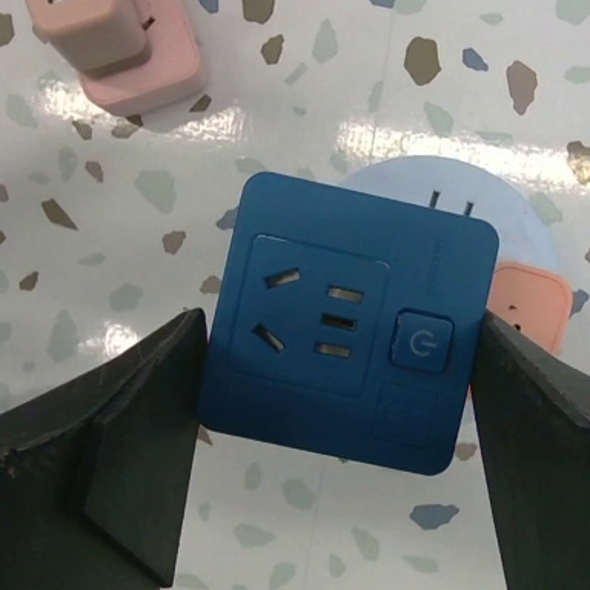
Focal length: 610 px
**Question:** If a cursor that belongs on the pink power strip sat on the blue cube socket instead, which way would it be off, left or right?
[A] right
[B] left
**Answer:** A

**Question:** If the picture loses rows of pixels from its bottom, does the blue cube socket outlast the pink power strip?
[A] no
[B] yes
**Answer:** A

**Question:** If the wrist camera were rolled a full turn about its viewing axis before the shot, which side of the blue cube socket would the pink power strip appear on, right or left?
[A] left
[B] right
**Answer:** A

**Question:** Which of the blue cube socket or the pink power strip would a ball rolled straight from the camera at constant speed hit first, if aimed at each in turn?
[A] the pink power strip
[B] the blue cube socket
**Answer:** B

**Question:** Suppose a laser rangefinder on the camera measures both. Which reflection returns later, the blue cube socket or the pink power strip?
[A] the blue cube socket
[B] the pink power strip
**Answer:** B

